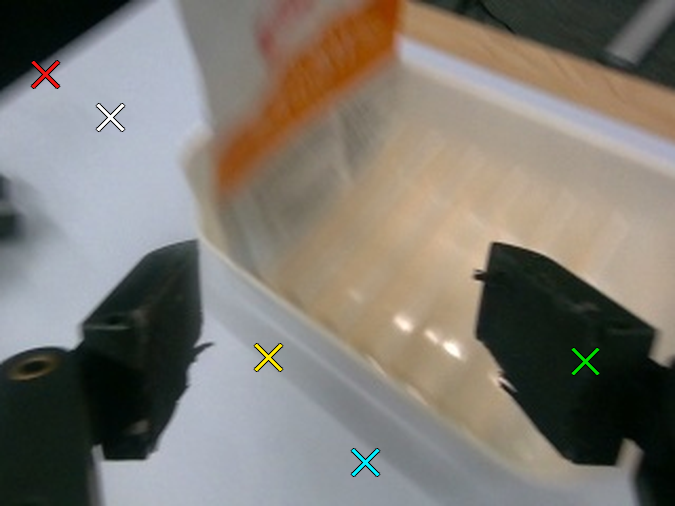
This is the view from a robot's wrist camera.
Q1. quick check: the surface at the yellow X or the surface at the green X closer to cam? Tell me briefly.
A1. Looks like the surface at the green X.

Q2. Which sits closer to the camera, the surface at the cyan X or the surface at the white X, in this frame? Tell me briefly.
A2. the surface at the cyan X

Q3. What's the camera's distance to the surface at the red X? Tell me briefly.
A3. Close to 417 millimeters.

